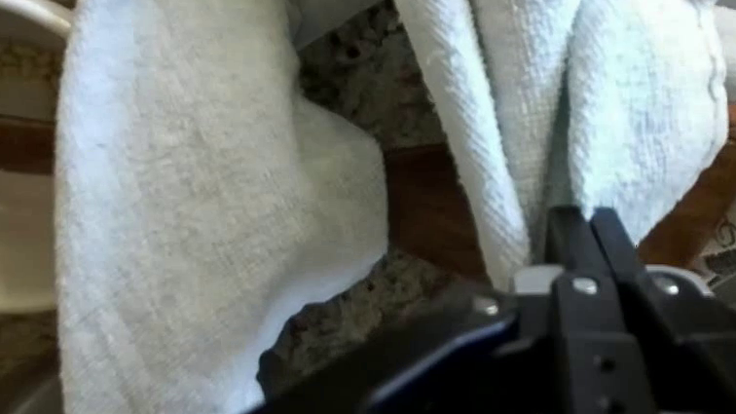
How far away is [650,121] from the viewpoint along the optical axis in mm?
154

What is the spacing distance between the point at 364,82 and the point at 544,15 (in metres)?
0.183

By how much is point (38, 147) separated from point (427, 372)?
20.4 centimetres

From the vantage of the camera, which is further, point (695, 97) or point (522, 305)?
point (695, 97)

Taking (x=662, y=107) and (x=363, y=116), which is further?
(x=363, y=116)

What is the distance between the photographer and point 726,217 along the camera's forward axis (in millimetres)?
245

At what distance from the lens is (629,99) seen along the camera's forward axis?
0.499 ft

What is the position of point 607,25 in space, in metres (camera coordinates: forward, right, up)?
(0.148, 0.052, 0.039)

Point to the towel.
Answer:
[202, 116]

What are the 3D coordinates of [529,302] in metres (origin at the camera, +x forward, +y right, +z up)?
(0.128, 0.029, -0.017)

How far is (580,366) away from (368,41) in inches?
9.52

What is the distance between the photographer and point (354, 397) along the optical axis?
0.099 m

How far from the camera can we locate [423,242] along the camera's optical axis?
0.862ft

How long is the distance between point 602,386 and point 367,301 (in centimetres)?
29.6

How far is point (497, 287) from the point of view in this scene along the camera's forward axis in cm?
16.3

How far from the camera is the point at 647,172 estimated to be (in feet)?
0.515

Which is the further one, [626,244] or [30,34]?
[30,34]

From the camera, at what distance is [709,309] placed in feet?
0.378
